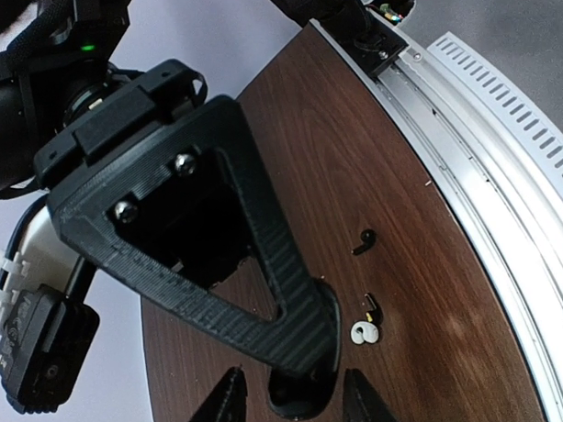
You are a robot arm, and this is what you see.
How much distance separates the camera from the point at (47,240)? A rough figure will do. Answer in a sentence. Relative to the camera, the point at (47,240) sits at a depth of 0.10 meters.
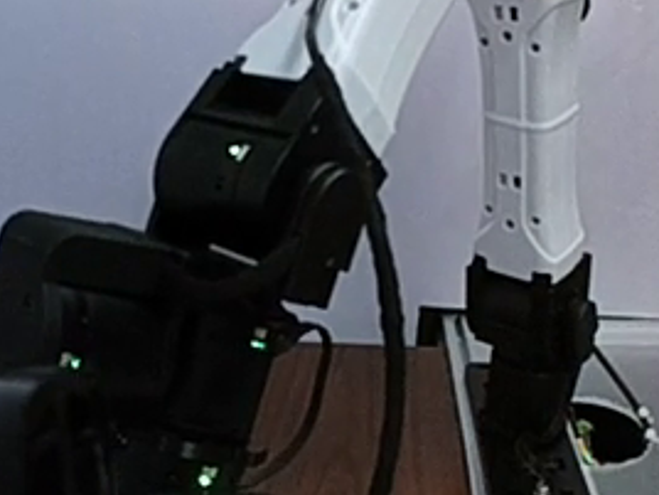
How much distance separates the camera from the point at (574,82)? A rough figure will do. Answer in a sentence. Relative to the camera, the point at (574,82) sits at a depth of 0.48 meters.
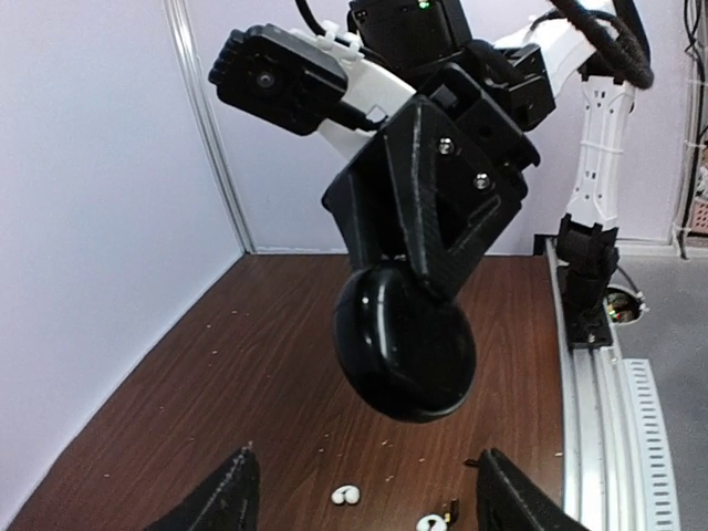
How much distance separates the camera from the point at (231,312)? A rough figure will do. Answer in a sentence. Relative to the camera, the point at (231,312) sits at a depth of 0.70 meters.
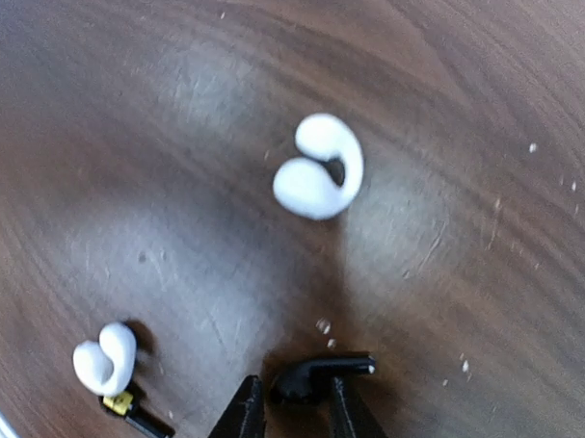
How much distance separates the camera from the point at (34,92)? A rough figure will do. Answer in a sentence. Relative to the camera, the point at (34,92) sits at a depth of 0.11 meters.
